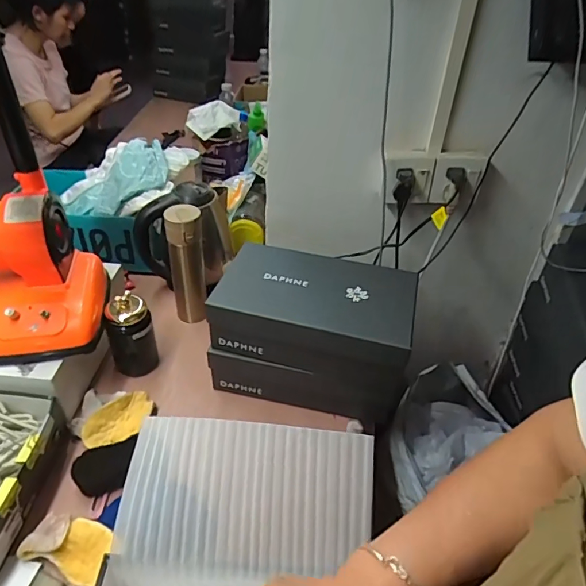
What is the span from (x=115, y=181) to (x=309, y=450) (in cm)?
72.4

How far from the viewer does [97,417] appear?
700 mm

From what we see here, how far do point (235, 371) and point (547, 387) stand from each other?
0.668 meters

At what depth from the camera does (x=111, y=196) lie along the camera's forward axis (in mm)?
940

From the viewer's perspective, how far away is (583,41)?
0.631 m

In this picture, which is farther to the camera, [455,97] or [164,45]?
[164,45]

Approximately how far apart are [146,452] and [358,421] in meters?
0.356

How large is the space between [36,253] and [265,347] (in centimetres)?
36.6

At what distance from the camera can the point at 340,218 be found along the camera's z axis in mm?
939

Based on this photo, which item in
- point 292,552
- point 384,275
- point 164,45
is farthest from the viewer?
point 164,45

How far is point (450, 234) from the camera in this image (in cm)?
89.8

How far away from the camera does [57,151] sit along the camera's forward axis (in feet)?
5.204

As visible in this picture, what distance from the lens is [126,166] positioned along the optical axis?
958 mm

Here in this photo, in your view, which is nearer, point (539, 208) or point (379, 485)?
point (379, 485)

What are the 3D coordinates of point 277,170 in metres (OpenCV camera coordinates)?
(-0.033, -0.242, 0.902)

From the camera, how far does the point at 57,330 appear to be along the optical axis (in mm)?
670

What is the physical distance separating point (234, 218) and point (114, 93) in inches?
39.77

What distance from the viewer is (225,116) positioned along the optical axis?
1.181 m

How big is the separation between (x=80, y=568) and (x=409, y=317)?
536mm

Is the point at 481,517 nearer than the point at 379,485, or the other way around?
the point at 481,517

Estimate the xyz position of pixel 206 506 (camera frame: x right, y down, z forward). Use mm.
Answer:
(-99, 241, 515)

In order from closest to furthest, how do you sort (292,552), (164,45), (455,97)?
(292,552) < (455,97) < (164,45)

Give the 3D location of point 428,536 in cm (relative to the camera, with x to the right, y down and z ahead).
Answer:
(10.2, 18.5, 36.0)
